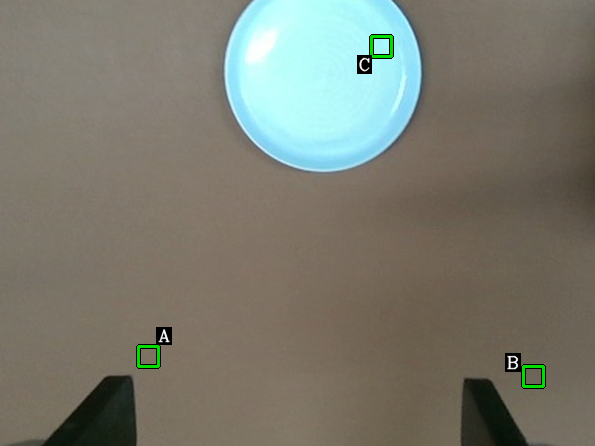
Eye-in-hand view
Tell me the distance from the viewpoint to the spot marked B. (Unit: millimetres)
614
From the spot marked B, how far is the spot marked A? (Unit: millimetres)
433
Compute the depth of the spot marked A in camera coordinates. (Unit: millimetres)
637
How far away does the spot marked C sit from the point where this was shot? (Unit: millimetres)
519
